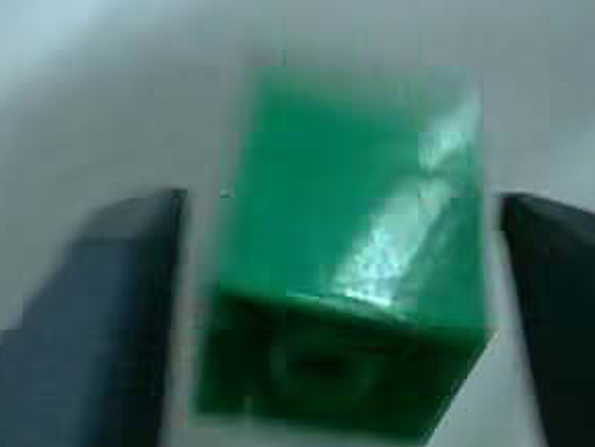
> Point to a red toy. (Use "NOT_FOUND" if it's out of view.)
NOT_FOUND
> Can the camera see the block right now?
Yes
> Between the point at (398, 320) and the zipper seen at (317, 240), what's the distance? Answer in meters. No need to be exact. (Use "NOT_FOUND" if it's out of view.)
NOT_FOUND
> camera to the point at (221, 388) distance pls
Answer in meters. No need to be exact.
Around 0.10 m
